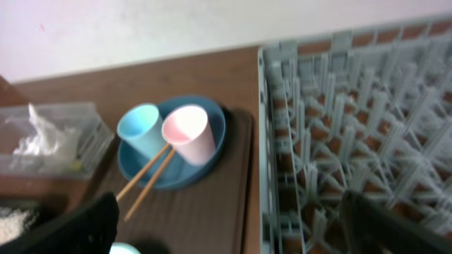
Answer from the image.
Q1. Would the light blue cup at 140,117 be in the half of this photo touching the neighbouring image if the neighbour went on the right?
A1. no

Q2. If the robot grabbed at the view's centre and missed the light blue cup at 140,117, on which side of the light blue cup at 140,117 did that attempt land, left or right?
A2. right

